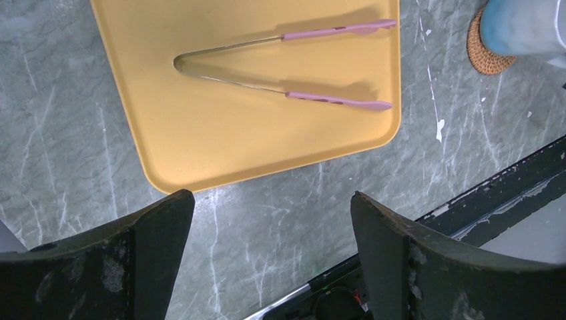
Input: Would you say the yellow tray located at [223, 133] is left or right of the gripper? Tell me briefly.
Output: Left, as far as I can tell.
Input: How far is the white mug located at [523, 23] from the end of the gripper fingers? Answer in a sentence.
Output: The fingertips are 365 mm from the white mug located at [523, 23].
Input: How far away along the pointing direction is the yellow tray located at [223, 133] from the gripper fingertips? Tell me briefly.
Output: Close to 141 mm.
